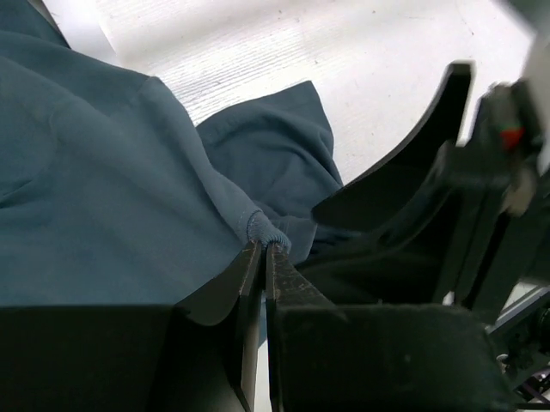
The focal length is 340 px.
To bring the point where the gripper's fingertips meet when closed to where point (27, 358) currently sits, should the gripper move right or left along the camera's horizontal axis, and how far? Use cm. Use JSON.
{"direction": "left", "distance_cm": 1.7}

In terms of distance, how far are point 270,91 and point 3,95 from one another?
0.710 ft

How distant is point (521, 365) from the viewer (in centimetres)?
40.3

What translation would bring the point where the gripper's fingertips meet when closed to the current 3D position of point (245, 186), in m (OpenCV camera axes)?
(-0.024, -0.038, 0.161)

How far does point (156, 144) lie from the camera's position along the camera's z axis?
0.918 ft

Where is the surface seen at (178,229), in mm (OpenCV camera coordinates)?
(-83, 16, 283)

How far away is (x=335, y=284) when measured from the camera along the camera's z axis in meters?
0.161

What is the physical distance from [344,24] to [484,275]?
307 millimetres

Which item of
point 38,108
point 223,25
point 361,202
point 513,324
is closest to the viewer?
point 361,202

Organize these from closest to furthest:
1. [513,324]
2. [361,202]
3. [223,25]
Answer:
[361,202] < [223,25] < [513,324]

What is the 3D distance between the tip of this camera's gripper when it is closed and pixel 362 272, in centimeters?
4.5

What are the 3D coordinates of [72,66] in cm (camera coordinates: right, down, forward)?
(-16.8, -11.8, 27.2)

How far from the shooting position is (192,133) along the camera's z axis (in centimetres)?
28.6

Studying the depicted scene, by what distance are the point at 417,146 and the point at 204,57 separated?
225 mm

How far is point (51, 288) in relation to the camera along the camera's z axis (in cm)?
26.5

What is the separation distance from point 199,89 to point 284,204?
13.2 centimetres

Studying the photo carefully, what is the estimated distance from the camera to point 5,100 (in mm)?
255

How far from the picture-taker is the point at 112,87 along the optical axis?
0.915ft

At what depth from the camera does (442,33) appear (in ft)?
1.209

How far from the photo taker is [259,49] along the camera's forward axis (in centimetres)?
32.3

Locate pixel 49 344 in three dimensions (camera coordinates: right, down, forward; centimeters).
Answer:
(-2.2, 1.3, 3.2)

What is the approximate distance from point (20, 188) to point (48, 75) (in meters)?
0.095

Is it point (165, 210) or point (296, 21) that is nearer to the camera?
point (165, 210)

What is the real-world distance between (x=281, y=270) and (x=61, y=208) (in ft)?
0.787

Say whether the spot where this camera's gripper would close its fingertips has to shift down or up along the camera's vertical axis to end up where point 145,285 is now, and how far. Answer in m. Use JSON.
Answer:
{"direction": "down", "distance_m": 0.046}

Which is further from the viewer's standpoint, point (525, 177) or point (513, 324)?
point (513, 324)

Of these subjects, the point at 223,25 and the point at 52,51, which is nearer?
the point at 52,51
